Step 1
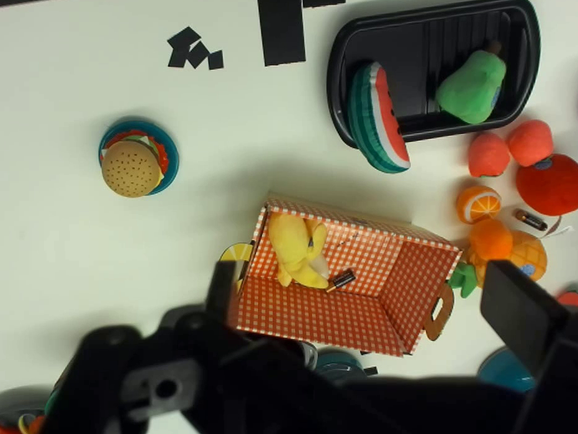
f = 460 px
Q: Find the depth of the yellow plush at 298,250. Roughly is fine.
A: Maybe 60cm.
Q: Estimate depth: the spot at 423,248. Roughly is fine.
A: The camera is 64cm from the spot at 423,248.
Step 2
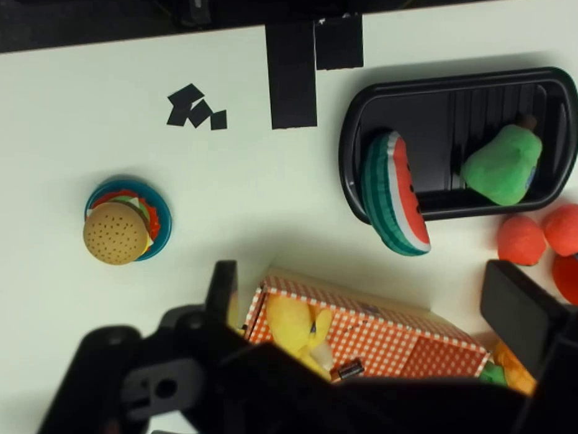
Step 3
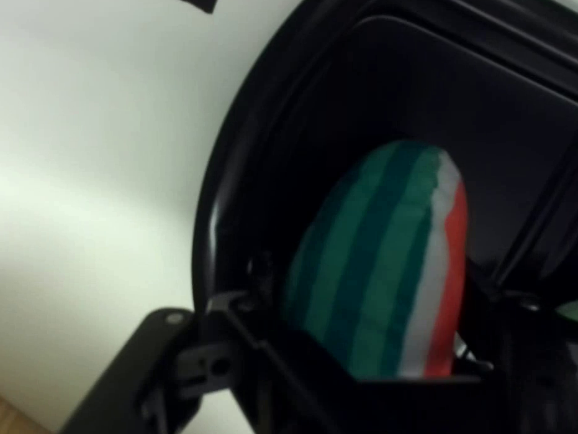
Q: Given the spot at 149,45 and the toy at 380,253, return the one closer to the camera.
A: It looks like the toy at 380,253 is nearer.
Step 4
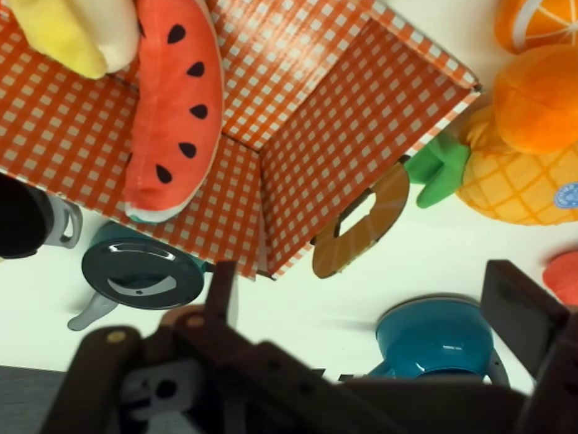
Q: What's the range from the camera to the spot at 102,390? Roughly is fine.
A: It's roughly 9cm from the lens.
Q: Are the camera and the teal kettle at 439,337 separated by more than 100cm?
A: No.
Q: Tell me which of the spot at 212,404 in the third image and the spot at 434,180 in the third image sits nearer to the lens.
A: the spot at 434,180 in the third image
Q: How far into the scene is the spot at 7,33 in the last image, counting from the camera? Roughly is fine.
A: It's about 27cm away.
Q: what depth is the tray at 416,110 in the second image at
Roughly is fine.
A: The camera is 50cm from the tray at 416,110 in the second image.
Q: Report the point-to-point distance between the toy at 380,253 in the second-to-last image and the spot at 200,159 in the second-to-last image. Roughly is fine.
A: Somewhere around 8cm.
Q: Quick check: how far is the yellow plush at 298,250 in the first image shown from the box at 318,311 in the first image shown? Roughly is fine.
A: 12cm
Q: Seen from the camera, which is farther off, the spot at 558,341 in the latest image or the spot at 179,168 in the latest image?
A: Probably the spot at 179,168 in the latest image.
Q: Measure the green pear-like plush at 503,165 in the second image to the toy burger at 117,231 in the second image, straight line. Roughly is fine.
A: Looks like 40cm.
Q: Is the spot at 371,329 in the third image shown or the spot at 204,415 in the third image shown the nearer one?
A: The spot at 371,329 in the third image shown sits closer.
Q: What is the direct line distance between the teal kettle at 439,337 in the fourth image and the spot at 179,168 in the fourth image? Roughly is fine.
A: 34cm or so.
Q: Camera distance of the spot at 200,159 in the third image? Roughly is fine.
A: The depth is 17cm.
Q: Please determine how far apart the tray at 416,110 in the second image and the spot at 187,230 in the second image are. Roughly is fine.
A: Estimated: 29cm.
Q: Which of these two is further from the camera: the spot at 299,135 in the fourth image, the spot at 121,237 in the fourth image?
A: Looks like the spot at 121,237 in the fourth image.
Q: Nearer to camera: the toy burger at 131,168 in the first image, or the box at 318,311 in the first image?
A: Going with the toy burger.
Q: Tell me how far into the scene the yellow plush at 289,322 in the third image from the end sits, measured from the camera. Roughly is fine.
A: Its depth is about 52cm.
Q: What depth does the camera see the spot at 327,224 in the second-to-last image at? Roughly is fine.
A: It's 14cm away.
